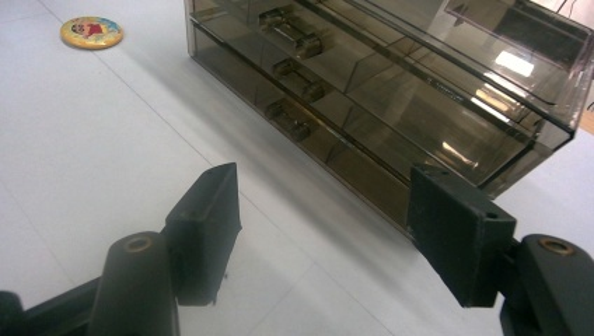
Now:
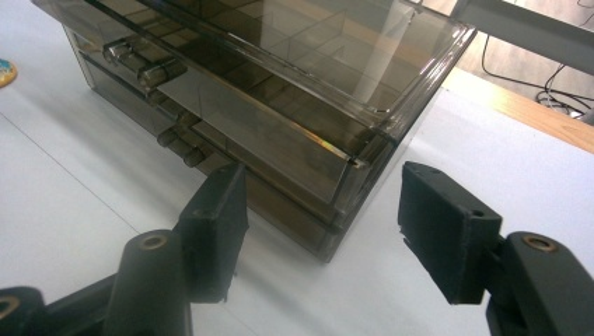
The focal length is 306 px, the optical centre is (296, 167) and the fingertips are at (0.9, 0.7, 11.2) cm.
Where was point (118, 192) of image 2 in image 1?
[223, 157]
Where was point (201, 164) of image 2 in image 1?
[304, 141]
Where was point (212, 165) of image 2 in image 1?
[315, 144]
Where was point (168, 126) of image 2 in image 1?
[276, 100]
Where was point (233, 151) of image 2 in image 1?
[349, 131]
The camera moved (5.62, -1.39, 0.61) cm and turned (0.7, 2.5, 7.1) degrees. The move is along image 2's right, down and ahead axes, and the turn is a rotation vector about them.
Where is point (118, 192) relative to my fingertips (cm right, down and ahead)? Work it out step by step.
In image 1: (223, 157)
Lens distortion: small
Without the rotation = (223, 157) rotated by (-0.7, -2.5, -7.1) degrees = (208, 171)
Disparity in x = 208 - 118 = 90 px
Pixels from centre = 208 - 296 = -88 px
Depth = (focal length * move right - pixels from centre * move ahead) / disparity = (306 * 5.62 - (-88) * 0.61) / 90 = (1719.72 - (-53.68)) / 90 = 1773.4 / 90 = 19.7 cm
Right of the camera = (x - centre x) * depth / focal length = (118 - 296) * 19.7 / 306 = -11.5 cm
Down from the camera = (y - centre y) * depth / focal length = (192 - 167) * 19.7 / 306 = 1.6 cm
From the fingertips = (right, down, depth) - fingertips = (-11.5, 1.6, 19.7) - (0.9, 0.7, 11.2) = (-12.4, 0.9, 8.5) cm
Between the fingers? no
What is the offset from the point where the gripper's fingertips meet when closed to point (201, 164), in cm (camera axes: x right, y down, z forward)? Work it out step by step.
In image 1: (304, 141)
Lens distortion: small
Without the rotation = (304, 141) rotated by (-0.7, -2.5, -7.1) degrees = (288, 145)
Disparity in x = 288 - 201 = 87 px
Pixels from centre = 288 - 296 = -8 px
Depth = (focal length * move right - pixels from centre * move ahead) / disparity = (306 * 5.62 - (-8) * 0.61) / 87 = (1719.72 - (-4.88)) / 87 = 1724.6 / 87 = 19.8 cm
Right of the camera = (x - centre x) * depth / focal length = (201 - 296) * 19.8 / 306 = -6.1 cm
Down from the camera = (y - centre y) * depth / focal length = (164 - 167) * 19.8 / 306 = -0.2 cm
From the fingertips = (right, down, depth) - fingertips = (-6.1, -0.2, 19.8) - (0.9, 0.7, 11.2) = (-7.0, -0.9, 8.6) cm
Between the fingers? no
